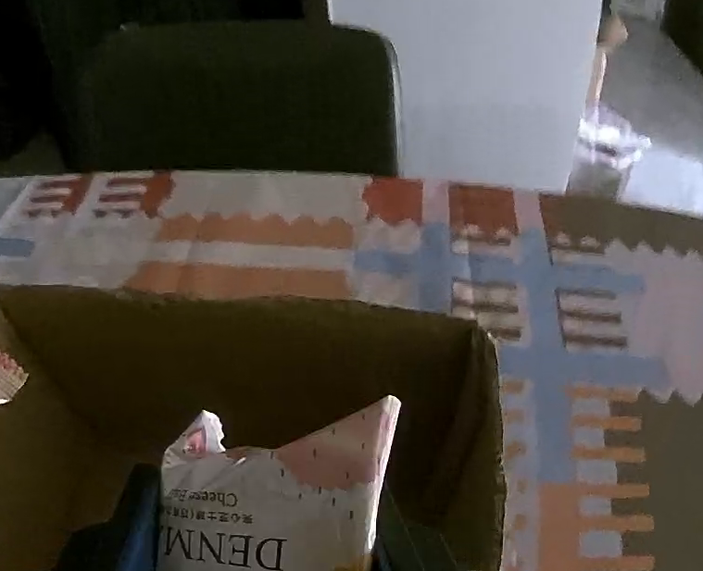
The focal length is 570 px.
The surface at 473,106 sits 130.7 cm from the camera.
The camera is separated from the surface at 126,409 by 30.8 cm.
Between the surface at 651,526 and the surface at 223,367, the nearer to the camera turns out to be the surface at 223,367.
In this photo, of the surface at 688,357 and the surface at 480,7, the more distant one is the surface at 480,7.
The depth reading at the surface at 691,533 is 29.9 cm.
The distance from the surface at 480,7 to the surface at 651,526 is 111.0 cm.
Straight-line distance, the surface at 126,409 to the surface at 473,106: 119.7 cm.
